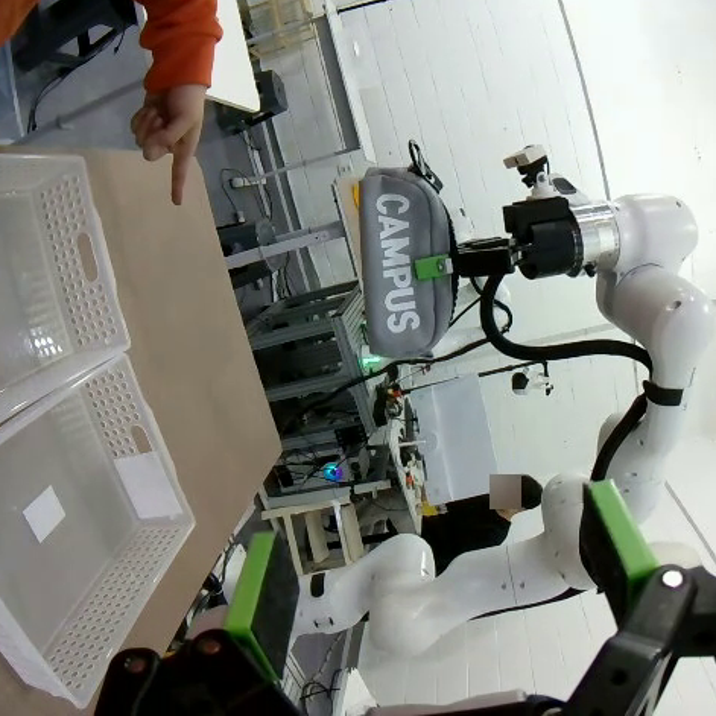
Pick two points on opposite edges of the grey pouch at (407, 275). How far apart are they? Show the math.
Actual span ≈ 20.2 cm
Edge pixels: (404, 169), (410, 356)
Span in pixels = √((410 - 404)² + (356 - 169)²) = 187 px
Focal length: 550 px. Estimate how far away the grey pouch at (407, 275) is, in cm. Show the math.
Depth = focal length · actual span / span in pixels = 550 · 20.2 / 187 = 59.4 cm
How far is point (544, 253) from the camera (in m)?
0.58
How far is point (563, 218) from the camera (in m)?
0.58
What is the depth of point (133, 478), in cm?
55.8
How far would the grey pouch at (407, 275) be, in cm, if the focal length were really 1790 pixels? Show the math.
Depth = focal length · actual span / span in pixels = 1790 · 20.2 / 187 = 193.4 cm
